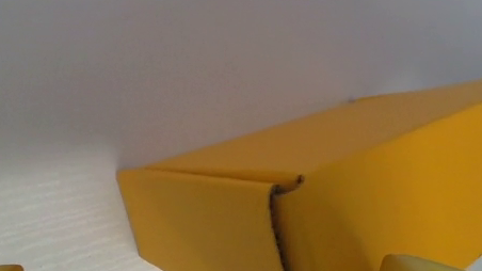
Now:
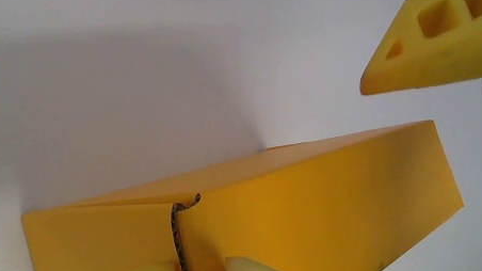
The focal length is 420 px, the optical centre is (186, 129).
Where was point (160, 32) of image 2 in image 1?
out of view
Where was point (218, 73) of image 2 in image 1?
[342, 37]
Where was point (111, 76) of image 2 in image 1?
[243, 19]
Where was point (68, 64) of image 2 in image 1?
[207, 0]
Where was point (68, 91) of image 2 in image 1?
[204, 25]
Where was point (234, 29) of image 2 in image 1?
out of view
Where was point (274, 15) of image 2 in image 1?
out of view
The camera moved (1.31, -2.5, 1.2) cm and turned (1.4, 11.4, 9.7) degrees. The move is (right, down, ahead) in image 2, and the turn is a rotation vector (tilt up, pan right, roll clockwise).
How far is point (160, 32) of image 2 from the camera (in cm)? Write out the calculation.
Same point in image 1: out of view, so can't triangulate
Depth by eye ≈ 22.4 cm
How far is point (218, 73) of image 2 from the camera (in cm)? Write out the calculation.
Same point in image 1: (342, 37)
Lens distortion: small
Without the rotation = (342, 37) rotated by (-1.4, -11.4, -9.7) degrees = (237, 35)
Disparity in y = 35 − 73 = -38 px
Pixels from centre = 35 − 129 = -94 px
Depth = (focal length × move down − pixels from centre × move ahead) / disparity = (420 × (-2.5) − (-94) × 1.2) / (-38) = (-1050 − (-112.8)) / (-38) = -937.2 / (-38) = 24.7 cm
